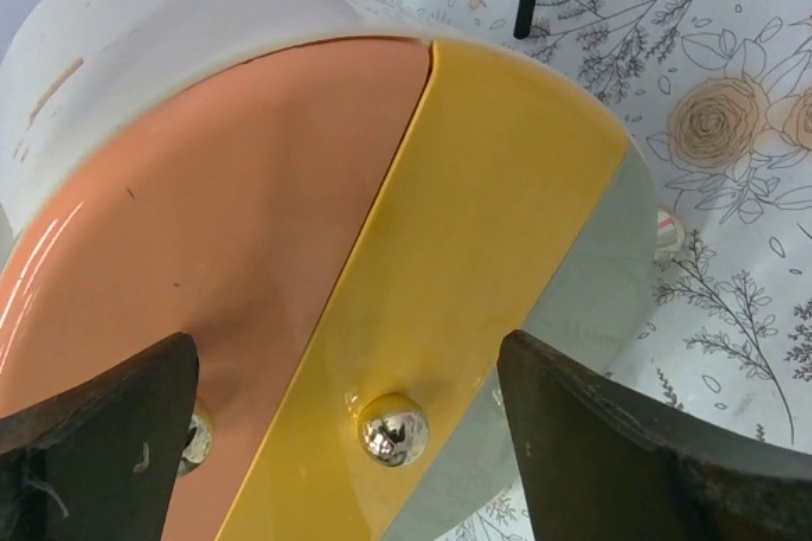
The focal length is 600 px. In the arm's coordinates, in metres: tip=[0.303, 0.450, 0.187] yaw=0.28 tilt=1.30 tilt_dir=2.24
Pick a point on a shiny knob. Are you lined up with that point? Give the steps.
Shiny knob: at (391, 423)
Where the gripper would land if lowered straight down: (692, 368)
Error right in the picture ≈ -0.027 m
Error up in the picture ≈ -0.020 m
Picture right, in the arm's axes = (cos(yaw), sin(yaw)) = (cos(0.28), sin(0.28)) = (0.961, 0.276)
Picture up, in the arm's axes = (-sin(yaw), cos(yaw)) = (-0.276, 0.961)
Move = error right * picture right + error up * picture up = -0.027 * (0.961, 0.276) + (-0.020) * (-0.276, 0.961) = (-0.020, -0.027) m
Target = tip + move = (0.303, 0.450) + (-0.020, -0.027) = (0.283, 0.423) m
Length of the move = sqrt((-0.020)^2 + (-0.027)^2) = 0.034 m
Lined up (within 0.02 m)? 0.034 >= 0.02, so no
